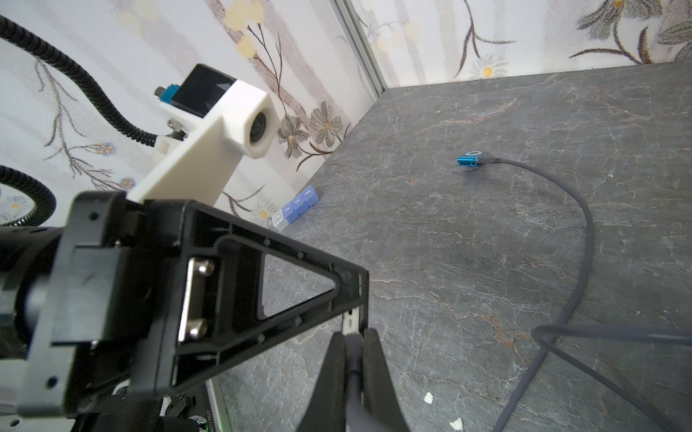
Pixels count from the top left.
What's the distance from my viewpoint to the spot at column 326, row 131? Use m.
Approx. 0.70m.
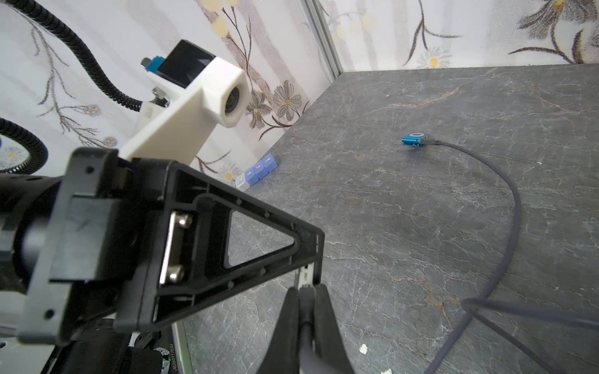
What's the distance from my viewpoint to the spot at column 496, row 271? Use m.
Approx. 0.22m.
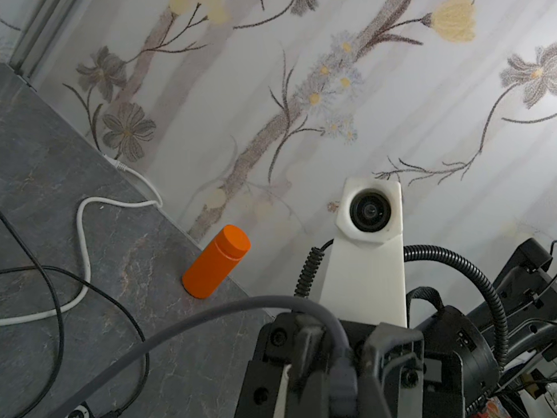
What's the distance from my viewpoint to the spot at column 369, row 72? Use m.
Approx. 0.66m.
